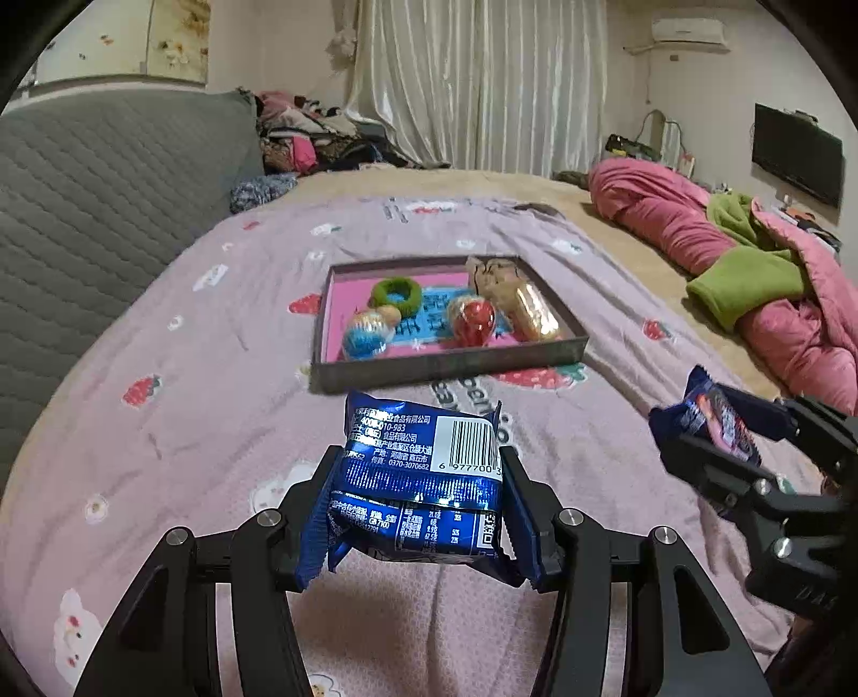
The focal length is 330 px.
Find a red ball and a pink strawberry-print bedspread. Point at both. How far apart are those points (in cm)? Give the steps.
Red ball: pixel (475, 320), depth ≈ 34.3 cm
Pink strawberry-print bedspread: pixel (189, 417), depth ≈ 26.8 cm
Difference across the image ≈ 30.5 cm
Depth difference = 34.3 − 26.8 = 7.5 cm
Distance = √(difference across the image² + depth difference²) = √(30.5² + 7.5²) = 31.4 cm
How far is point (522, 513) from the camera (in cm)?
8.2
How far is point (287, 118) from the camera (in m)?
1.337
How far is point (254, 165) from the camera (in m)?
1.186
